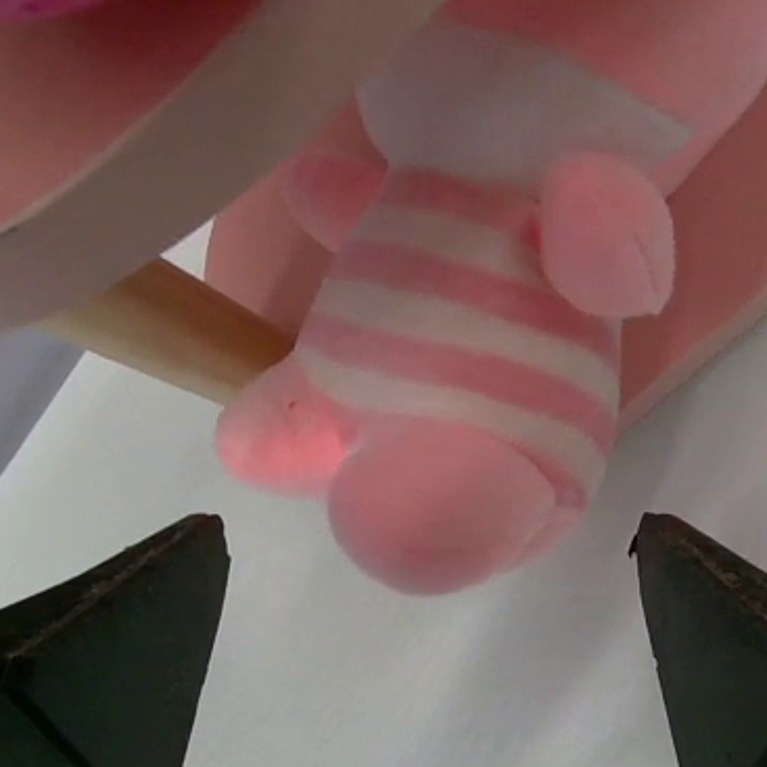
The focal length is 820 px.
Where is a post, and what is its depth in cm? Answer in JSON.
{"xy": [164, 329], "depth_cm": 20.8}
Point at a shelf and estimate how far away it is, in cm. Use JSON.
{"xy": [80, 155], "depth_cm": 8.0}
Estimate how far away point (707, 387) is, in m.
0.240
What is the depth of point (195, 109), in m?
0.079
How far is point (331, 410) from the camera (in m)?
0.185
